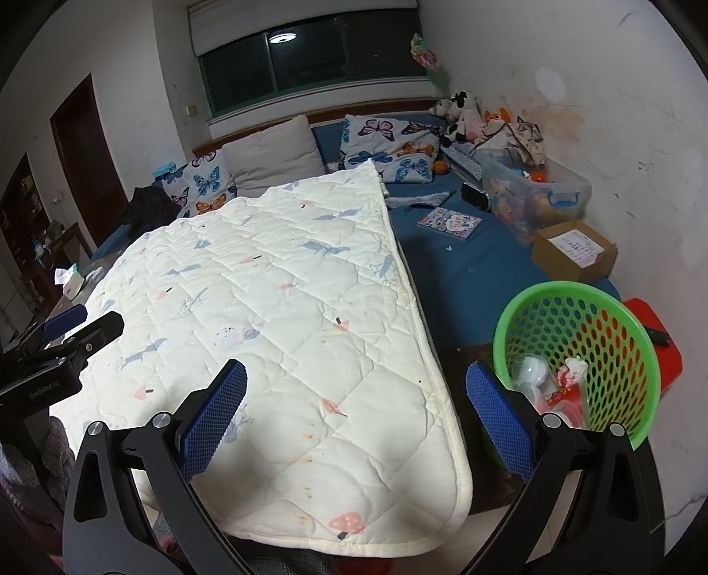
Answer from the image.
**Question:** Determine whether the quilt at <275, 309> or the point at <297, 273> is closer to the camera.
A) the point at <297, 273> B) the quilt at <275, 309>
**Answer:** B

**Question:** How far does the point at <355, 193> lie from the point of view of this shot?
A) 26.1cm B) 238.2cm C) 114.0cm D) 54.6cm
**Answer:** D

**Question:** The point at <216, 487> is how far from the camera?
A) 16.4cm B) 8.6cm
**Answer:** A

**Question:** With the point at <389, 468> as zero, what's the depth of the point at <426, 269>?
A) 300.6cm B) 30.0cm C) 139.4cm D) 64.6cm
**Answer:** D

